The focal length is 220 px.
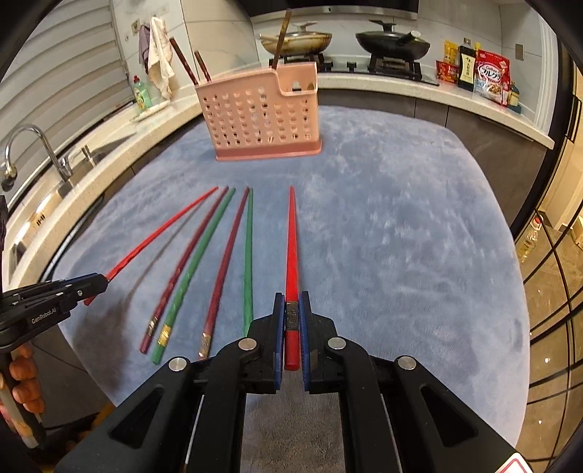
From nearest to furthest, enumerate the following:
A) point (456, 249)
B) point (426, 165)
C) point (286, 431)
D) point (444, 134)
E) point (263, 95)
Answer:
point (286, 431), point (456, 249), point (263, 95), point (426, 165), point (444, 134)

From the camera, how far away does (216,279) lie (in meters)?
0.210

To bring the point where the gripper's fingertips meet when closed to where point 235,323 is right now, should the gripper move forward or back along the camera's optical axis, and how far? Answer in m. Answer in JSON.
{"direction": "forward", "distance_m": 0.052}

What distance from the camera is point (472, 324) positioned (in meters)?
0.147

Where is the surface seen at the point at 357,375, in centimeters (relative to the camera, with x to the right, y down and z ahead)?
(2.0, 4.1, 6.1)

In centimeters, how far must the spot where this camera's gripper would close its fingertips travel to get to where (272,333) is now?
4.3

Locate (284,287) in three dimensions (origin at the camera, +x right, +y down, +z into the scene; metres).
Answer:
(-0.008, 0.038, 0.199)

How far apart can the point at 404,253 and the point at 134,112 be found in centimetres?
129.3

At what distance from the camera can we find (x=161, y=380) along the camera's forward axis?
0.054 m

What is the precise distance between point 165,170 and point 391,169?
1.348 feet

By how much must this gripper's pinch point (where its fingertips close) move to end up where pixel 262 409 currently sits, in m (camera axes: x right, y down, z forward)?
(-0.023, 0.085, 0.004)

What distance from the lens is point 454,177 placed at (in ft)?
0.894

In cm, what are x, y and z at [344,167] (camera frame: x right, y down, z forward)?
(7.4, -11.1, 30.6)

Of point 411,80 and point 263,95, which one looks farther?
point 411,80

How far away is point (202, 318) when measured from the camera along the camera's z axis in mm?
186

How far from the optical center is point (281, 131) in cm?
31.4

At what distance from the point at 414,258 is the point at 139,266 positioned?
1.022ft

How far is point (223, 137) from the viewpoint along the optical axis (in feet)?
1.081

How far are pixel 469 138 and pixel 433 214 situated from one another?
25.55 inches

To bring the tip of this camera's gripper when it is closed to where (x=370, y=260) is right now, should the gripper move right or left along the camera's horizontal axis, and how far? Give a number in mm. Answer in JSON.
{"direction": "right", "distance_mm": 72}

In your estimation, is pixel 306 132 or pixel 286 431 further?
pixel 306 132

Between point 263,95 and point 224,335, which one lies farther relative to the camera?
point 263,95

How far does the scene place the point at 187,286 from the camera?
0.208 metres

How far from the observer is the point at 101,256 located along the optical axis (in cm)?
25.3

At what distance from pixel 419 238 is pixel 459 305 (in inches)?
3.31

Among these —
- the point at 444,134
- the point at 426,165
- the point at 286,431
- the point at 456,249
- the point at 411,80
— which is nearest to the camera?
the point at 286,431

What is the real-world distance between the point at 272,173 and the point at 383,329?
0.252 meters
